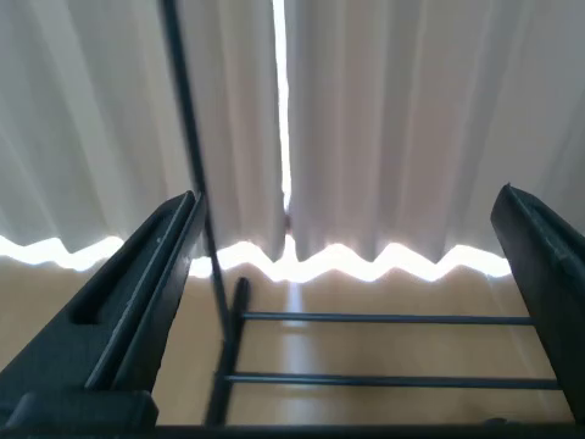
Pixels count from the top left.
| pixel <250, 318>/pixel <262, 68> farther from lens | Pixel <250, 318>. |
| nearer of pixel <480, 93> and pixel <346, 189> | Pixel <480, 93>. |
| pixel <519, 120> range from camera | 82.4 cm. |
| depth to pixel <118, 32> | 79.9 cm. |
| pixel <237, 372> distance from lens | 83.6 cm. |
| est. distance pixel <237, 372> to pixel <480, 93> | 76.3 cm. |
